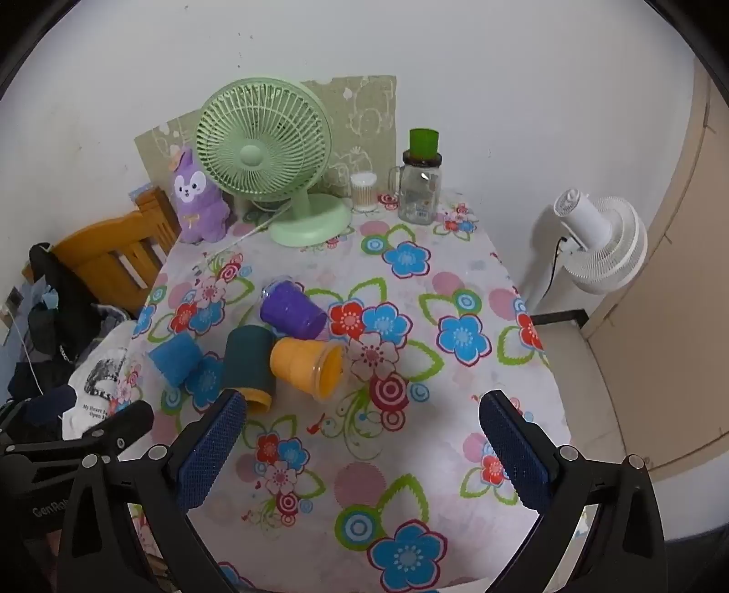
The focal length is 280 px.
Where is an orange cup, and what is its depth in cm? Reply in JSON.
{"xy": [310, 365], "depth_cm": 29.3}
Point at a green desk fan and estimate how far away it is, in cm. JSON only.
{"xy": [262, 134], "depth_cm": 30.2}
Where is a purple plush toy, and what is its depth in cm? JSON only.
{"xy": [203, 210], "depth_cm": 49.9}
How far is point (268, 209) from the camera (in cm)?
60.8
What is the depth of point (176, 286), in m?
0.480
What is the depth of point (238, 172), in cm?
35.0
